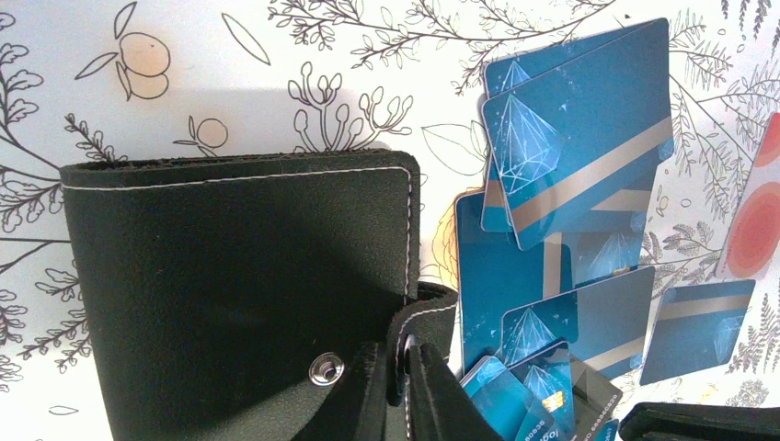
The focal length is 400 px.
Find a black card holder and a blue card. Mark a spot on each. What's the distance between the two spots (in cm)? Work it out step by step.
Black card holder: at (247, 261), depth ≈ 8.3 cm
Blue card: at (703, 310), depth ≈ 20.9 cm
Difference in the image plane ≈ 19.9 cm
Depth difference = 20.9 - 8.3 = 12.6 cm
Straight-line distance = sqrt(difference in the image plane^2 + depth difference^2) = sqrt(19.9^2 + 12.6^2) = 23.6 cm
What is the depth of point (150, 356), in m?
0.081
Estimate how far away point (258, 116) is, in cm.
9.7
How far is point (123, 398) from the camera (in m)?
0.084
